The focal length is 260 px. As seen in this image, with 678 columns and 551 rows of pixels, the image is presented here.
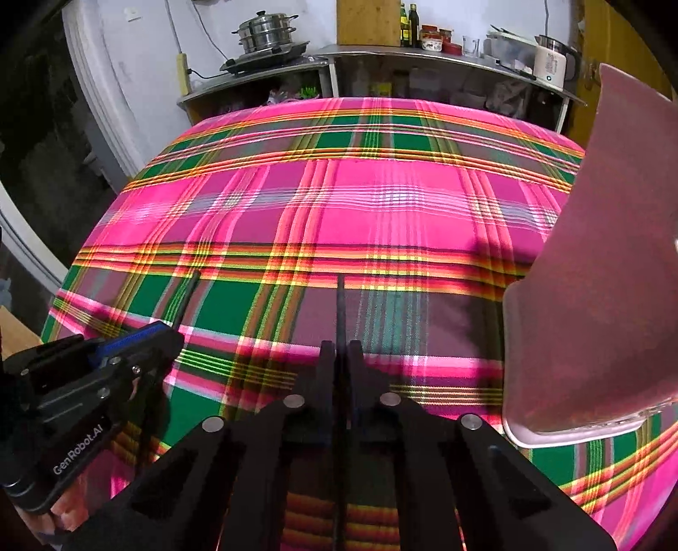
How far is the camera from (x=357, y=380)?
0.296 feet

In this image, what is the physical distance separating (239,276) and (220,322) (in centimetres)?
3.4

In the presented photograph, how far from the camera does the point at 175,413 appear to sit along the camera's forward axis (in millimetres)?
116

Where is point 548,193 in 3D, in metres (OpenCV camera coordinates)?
(0.207, -0.090, 0.181)

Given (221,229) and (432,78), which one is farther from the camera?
(432,78)

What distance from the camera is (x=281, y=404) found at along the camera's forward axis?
7.6 cm

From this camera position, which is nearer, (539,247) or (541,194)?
(539,247)

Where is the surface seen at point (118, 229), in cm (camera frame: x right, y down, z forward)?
(-26.4, -6.7, 22.5)

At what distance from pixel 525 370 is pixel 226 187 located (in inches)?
10.77

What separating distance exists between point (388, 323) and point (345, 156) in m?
0.171

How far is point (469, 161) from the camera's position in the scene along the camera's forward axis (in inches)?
8.24

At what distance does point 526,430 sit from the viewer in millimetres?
84

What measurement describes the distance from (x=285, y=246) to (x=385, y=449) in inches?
5.43

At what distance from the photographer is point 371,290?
5.70 inches

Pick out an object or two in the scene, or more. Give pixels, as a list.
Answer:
- pink utensil holder (593, 276)

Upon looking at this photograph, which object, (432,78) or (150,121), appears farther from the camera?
(432,78)

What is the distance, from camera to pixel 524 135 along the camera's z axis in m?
0.262

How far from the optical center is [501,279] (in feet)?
0.456
